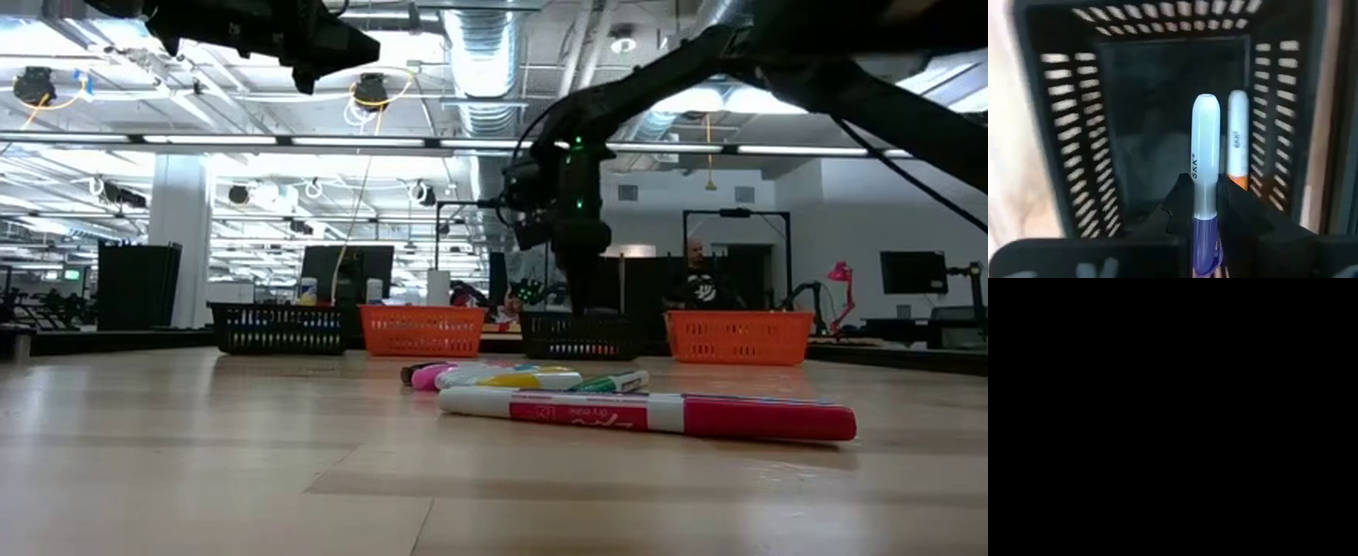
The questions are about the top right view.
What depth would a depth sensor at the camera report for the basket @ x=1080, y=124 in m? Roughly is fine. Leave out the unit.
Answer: 0.13
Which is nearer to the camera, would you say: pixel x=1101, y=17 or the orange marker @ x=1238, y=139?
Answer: pixel x=1101, y=17
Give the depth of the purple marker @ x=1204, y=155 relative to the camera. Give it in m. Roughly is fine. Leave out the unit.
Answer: 0.09
